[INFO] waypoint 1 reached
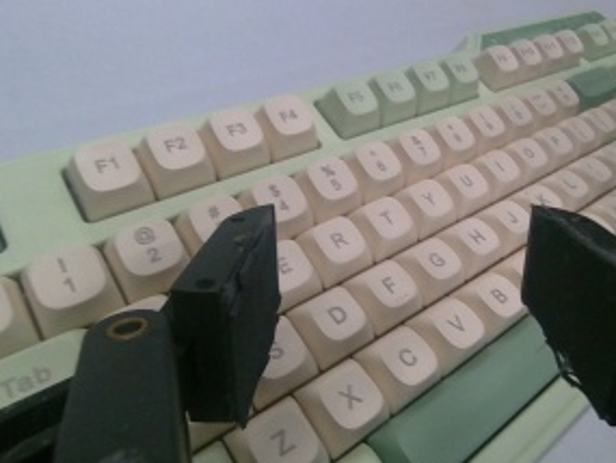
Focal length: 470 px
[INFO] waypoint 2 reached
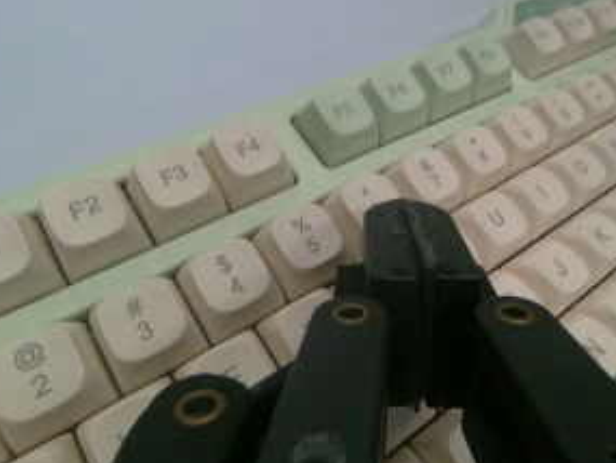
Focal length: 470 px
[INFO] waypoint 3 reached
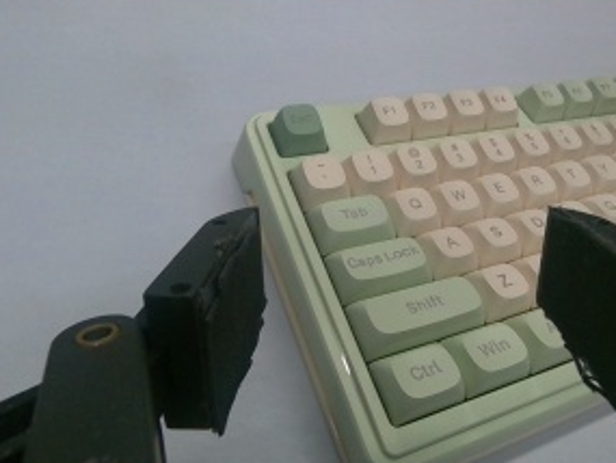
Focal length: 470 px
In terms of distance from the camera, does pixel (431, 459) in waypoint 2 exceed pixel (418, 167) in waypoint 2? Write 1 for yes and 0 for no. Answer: 0
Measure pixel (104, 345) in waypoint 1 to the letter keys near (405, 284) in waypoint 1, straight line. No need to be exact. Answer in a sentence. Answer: The estimated distance from the letter keys near (405, 284) in waypoint 1 to pixel (104, 345) in waypoint 1 is 85 mm.
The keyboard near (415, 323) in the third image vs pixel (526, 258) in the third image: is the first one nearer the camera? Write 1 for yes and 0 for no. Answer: 1
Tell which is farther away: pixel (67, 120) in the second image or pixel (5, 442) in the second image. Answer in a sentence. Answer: Of the two, pixel (67, 120) in the second image and pixel (5, 442) in the second image, the farther is pixel (67, 120) in the second image.
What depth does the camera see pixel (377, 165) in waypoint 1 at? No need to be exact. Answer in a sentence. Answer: The distance between the lens and pixel (377, 165) in waypoint 1 is 152 mm.
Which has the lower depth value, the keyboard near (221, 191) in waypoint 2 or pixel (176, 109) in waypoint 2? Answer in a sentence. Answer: Looking at the keyboard near (221, 191) in waypoint 2 and pixel (176, 109) in waypoint 2, what sits nearer the lens is the keyboard near (221, 191) in waypoint 2.
